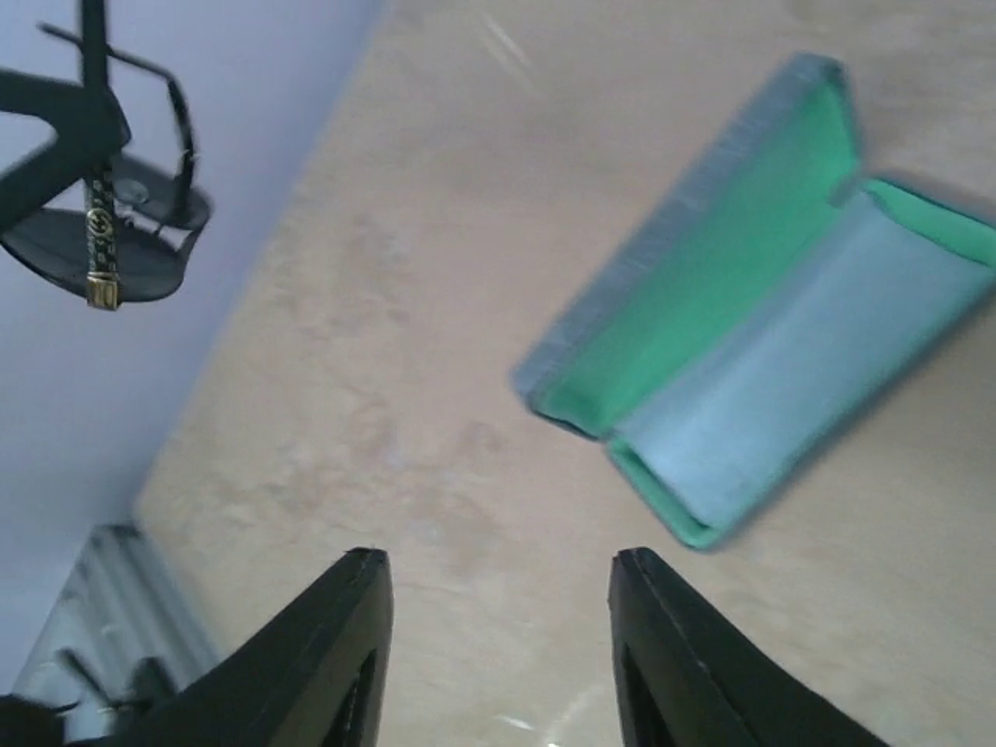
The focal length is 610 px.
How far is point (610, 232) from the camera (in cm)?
34.1
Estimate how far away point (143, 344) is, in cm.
61.6
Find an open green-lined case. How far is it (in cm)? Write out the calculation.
Location: (747, 358)
Edges: (613, 461), (887, 178)
Size in the image = sqrt((887 - 613)**2 + (461 - 178)**2) = 394 px
Physical size ~ 15.9 cm
Depth = focal length * physical size / size in the image = 610 * 15.9 / 394 = 24.6 cm
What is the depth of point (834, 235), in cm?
25.8
